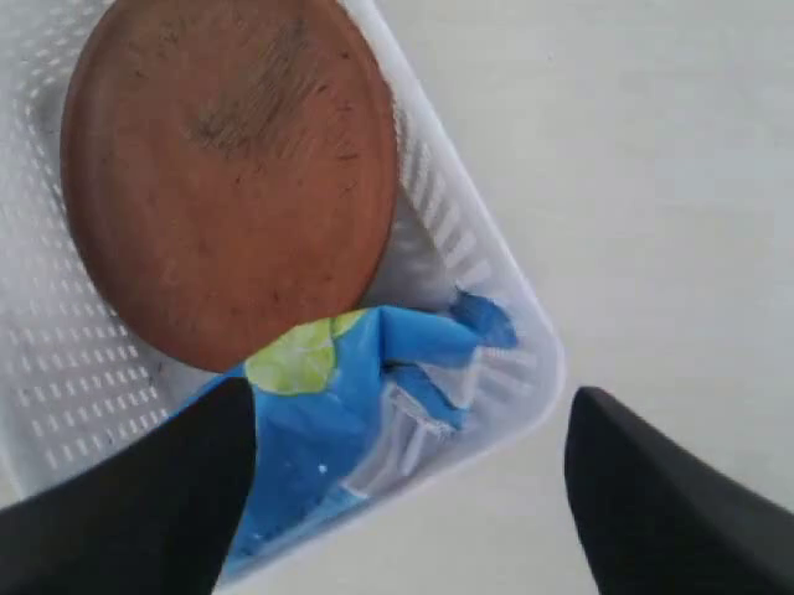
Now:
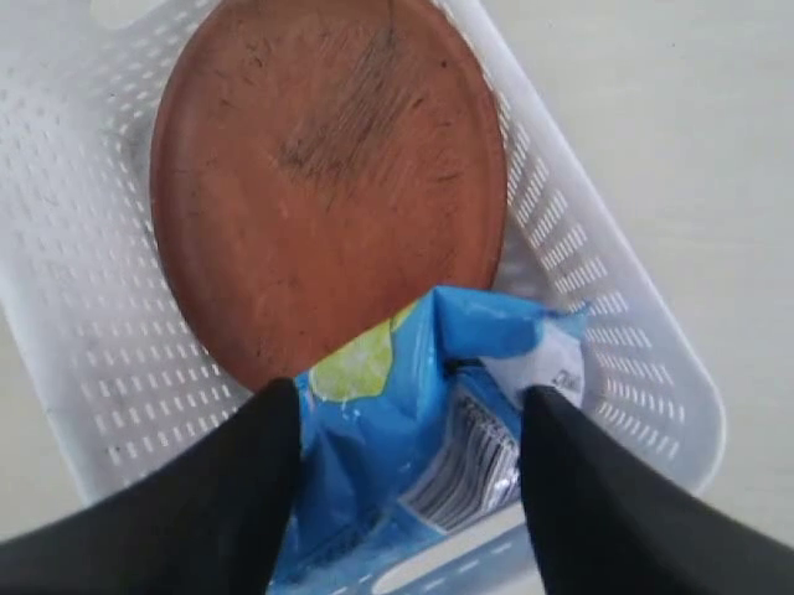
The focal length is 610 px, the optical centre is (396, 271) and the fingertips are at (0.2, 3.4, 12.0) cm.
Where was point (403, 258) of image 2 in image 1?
[306, 228]
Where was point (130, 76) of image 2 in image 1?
[44, 42]
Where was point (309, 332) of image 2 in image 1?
[216, 296]
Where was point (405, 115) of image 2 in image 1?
[310, 99]
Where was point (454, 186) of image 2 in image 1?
[353, 165]
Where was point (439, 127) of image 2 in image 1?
[340, 111]
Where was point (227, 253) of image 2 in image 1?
[137, 217]
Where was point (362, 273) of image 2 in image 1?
[268, 241]
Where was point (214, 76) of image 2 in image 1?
[128, 48]
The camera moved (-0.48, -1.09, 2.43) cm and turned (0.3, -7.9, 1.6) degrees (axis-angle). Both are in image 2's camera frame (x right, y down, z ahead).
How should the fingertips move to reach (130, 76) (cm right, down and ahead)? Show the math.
Match in image 1: (44, 42)
Lens distortion: small, but the point shifts too little to triangulate reliably
Depth by eye ≈ 22.4 cm
Right of the camera = (x - centre x) * depth / focal length = (130 - 396) * 22.4 / 610 = -9.8 cm
Down from the camera = (y - centre y) * depth / focal length = (76 - 271) * 22.4 / 610 = -7.2 cm
Offset = (right, down, depth) - fingertips = (-9.8, -7.2, 22.4) - (0.2, 3.4, 12.0) = (-10.0, -10.6, 10.4) cm
Between the fingers? no
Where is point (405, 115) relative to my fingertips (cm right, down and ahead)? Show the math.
Match in image 1: (310, 99)
Lens distortion: small, but the point shifts too little to triangulate reliably
Depth by eye ≈ 19.2 cm
Right of the camera = (x - centre x) * depth / focal length = (405 - 396) * 19.2 / 610 = 0.3 cm
Down from the camera = (y - centre y) * depth / focal length = (115 - 271) * 19.2 / 610 = -4.9 cm
Offset = (right, down, depth) - fingertips = (0.3, -4.9, 19.2) - (0.2, 3.4, 12.0) = (0.1, -8.3, 7.2) cm
Between the fingers? no
